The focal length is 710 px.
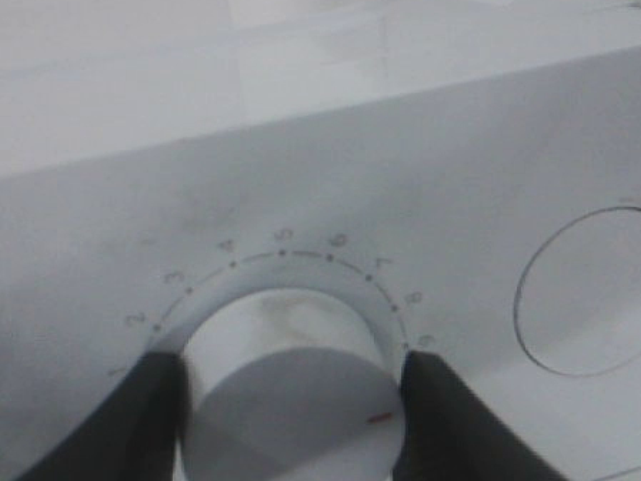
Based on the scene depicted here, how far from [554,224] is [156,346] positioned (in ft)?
0.23

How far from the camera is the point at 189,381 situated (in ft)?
0.35

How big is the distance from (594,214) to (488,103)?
2.9 centimetres

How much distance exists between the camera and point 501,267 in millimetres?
124

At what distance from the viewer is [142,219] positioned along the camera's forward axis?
0.11m

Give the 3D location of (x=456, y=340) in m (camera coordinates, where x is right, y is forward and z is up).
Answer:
(0.024, 0.127, -0.018)

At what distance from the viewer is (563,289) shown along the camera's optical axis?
130 mm

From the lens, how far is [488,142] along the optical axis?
0.12 metres

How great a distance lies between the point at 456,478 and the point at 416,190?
0.146 ft

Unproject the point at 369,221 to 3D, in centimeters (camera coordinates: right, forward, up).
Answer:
(0.8, 11.5, 0.3)

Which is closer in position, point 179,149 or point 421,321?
point 179,149

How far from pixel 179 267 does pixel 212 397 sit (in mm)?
21

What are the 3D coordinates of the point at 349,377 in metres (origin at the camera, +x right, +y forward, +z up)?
(0.004, 0.103, -0.020)

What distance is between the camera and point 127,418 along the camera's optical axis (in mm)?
92

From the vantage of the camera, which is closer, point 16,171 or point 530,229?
point 16,171

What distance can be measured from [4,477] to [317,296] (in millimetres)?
60

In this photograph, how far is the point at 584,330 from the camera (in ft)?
0.45

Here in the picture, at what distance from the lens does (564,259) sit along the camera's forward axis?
128 millimetres

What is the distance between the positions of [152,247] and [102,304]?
12 millimetres

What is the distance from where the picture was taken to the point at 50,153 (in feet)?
0.34
